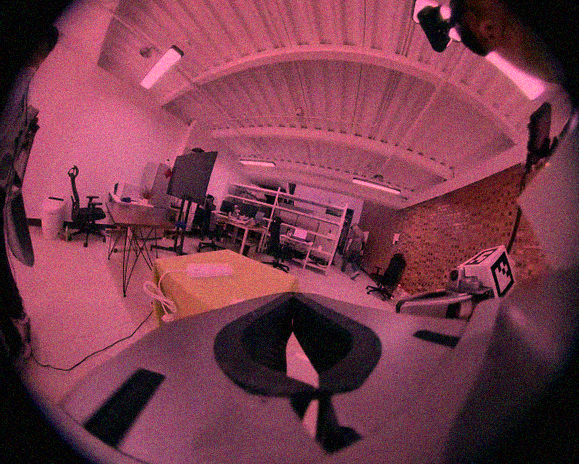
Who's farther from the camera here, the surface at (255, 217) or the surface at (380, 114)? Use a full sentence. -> Between the surface at (255, 217) and the surface at (380, 114), the more distant from the lens is the surface at (255, 217).
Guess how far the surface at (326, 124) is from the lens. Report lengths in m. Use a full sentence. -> The camera sees the surface at (326, 124) at a depth of 2.01 m.
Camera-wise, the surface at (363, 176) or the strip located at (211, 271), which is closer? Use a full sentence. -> Measured from the camera, the closer of the surface at (363, 176) and the strip located at (211, 271) is the strip located at (211, 271).
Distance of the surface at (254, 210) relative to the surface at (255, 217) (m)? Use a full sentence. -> The surface at (254, 210) lies at a distance from the surface at (255, 217) of about 0.38 m.
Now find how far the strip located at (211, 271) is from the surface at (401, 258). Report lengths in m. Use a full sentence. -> From the surface at (401, 258) to the strip located at (211, 271) it is 3.98 m.
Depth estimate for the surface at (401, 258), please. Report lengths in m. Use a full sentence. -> The estimated depth of the surface at (401, 258) from the camera is 2.89 m.
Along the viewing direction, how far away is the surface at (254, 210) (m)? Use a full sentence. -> The surface at (254, 210) has a depth from the camera of 3.74 m.
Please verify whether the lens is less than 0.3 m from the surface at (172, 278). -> Nope
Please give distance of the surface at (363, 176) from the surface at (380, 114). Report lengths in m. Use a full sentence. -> The segment joining the surface at (363, 176) and the surface at (380, 114) has a length of 2.27 m.
